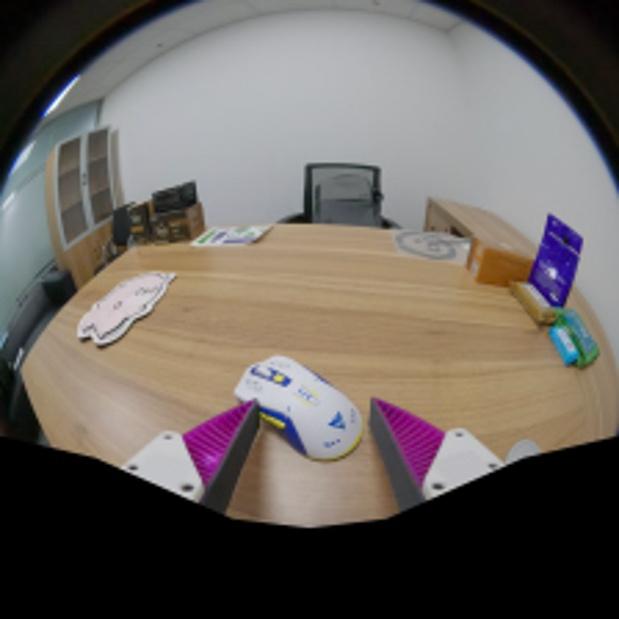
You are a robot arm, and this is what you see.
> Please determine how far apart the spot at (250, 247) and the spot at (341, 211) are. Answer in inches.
28.7
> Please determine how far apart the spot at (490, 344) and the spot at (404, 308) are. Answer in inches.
5.5
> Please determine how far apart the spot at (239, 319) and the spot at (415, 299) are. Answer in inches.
10.3
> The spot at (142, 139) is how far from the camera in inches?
54.6
